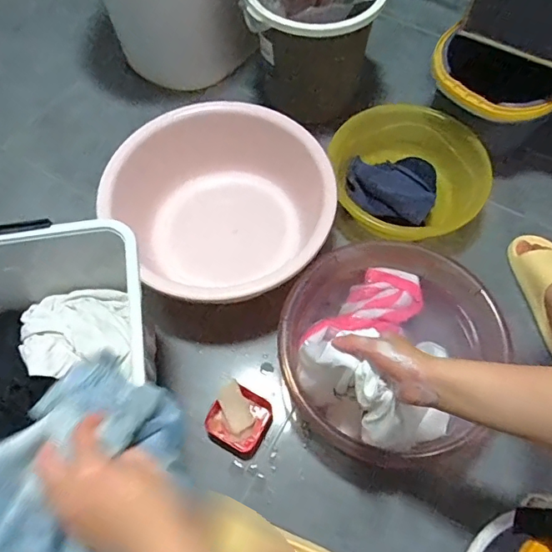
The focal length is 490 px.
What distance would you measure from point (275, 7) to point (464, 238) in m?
0.586

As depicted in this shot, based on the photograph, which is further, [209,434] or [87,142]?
[87,142]

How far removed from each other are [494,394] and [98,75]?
108.5 cm

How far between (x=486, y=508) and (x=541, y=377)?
0.366 meters

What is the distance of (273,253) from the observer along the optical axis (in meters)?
0.994

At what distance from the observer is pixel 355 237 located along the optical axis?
3.089 feet

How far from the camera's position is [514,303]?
924 mm

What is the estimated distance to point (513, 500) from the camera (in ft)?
2.314

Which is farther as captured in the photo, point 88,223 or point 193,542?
point 88,223

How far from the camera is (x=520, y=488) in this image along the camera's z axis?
0.702 metres

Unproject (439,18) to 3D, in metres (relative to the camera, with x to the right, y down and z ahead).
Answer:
(0.431, -0.677, 1.262)

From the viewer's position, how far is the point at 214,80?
3.563ft

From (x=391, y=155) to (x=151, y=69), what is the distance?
0.581 meters

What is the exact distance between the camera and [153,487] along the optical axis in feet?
1.205

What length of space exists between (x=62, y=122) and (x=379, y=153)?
0.675 metres

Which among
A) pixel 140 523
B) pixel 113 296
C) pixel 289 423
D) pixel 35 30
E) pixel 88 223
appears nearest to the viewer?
pixel 140 523

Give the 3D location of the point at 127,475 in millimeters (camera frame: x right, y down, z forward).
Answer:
(-109, 146, 364)

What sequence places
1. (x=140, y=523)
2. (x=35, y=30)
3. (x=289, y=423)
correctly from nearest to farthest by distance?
(x=140, y=523) < (x=289, y=423) < (x=35, y=30)

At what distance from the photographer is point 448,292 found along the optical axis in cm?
78.1

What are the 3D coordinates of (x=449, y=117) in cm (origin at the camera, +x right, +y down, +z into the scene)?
(33.7, -30.8, 93.8)

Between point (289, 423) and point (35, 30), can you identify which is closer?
point (289, 423)

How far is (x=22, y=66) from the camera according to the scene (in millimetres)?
1280

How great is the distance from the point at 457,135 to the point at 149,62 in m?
0.690
